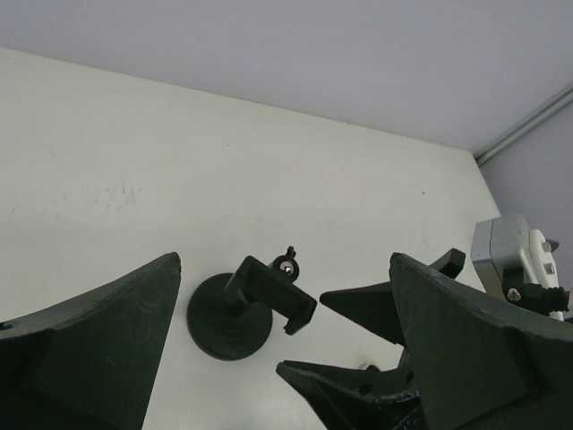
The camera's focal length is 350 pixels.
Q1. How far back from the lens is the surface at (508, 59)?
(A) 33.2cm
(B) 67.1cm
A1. B

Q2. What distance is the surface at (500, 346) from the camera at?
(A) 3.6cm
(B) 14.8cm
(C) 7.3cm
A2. C

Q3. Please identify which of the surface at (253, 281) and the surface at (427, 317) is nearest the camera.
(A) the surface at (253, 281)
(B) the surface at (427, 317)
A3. B

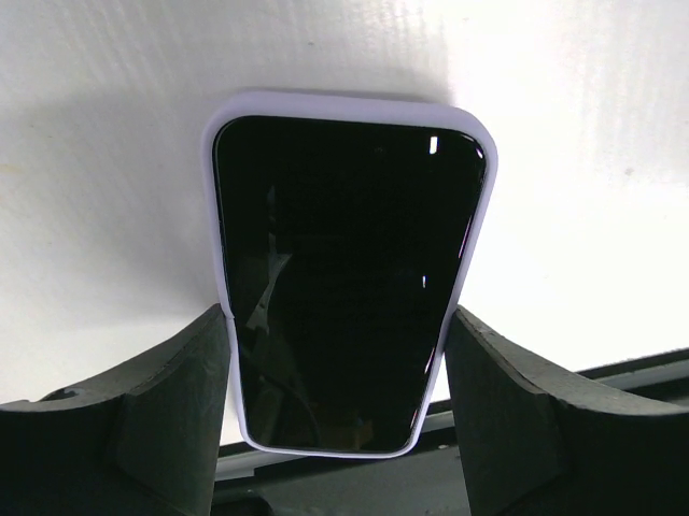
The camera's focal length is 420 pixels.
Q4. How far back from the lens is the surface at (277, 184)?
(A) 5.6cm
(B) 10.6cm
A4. B

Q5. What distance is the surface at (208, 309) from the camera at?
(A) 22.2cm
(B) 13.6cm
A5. B

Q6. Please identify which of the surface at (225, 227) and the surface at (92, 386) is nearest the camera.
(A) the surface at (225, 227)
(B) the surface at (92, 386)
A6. B

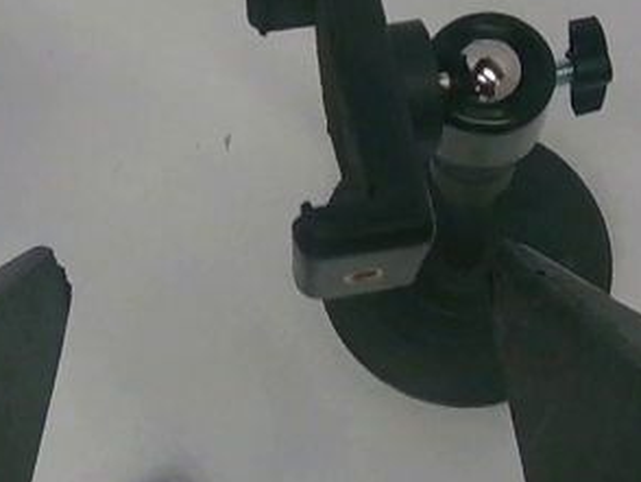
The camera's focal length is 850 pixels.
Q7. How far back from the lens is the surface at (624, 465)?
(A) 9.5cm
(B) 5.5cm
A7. A

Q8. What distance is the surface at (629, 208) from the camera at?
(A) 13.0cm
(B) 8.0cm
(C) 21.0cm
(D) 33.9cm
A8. D

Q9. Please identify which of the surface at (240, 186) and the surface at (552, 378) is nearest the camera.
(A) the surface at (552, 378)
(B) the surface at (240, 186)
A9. A

